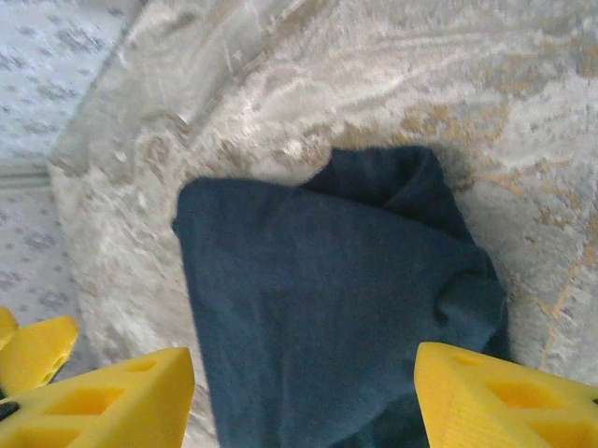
how much farther is point (115, 345) compared to point (502, 99)
I need it in metres. Return JSON.
Answer: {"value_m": 0.413}
how much farther is point (192, 103) compared to point (541, 122)
I need it in metres. Return JSON.
Answer: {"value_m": 0.170}
how much farther is point (298, 180) compared to point (581, 231)
I need it in metres. Return JSON.
Answer: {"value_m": 0.101}
Distance between point (115, 345) and point (541, 122) please
I need it in metres. Return JSON.
Answer: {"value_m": 0.619}
Measure how far point (112, 385) and point (192, 103) are from each other. I need it in metres. Return JSON.
Answer: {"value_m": 0.289}
Find the distance between point (112, 385) and the camera. I need it in metres. Return JSON.
Answer: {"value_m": 0.071}
